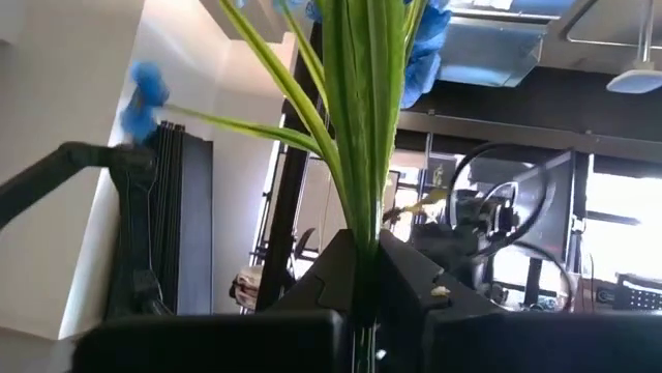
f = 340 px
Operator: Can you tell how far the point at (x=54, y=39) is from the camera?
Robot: 261 centimeters from the camera.
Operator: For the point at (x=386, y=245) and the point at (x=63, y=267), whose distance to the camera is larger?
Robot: My answer is the point at (x=63, y=267).
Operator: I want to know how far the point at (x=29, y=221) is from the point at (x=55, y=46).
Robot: Best guess: 145 centimeters.
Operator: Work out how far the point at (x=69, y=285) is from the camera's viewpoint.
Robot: The camera is 272 centimeters from the point at (x=69, y=285).
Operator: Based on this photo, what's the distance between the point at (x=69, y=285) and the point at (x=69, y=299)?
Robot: They're about 12 centimeters apart.
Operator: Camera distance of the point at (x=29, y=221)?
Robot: Depth: 278 centimeters.
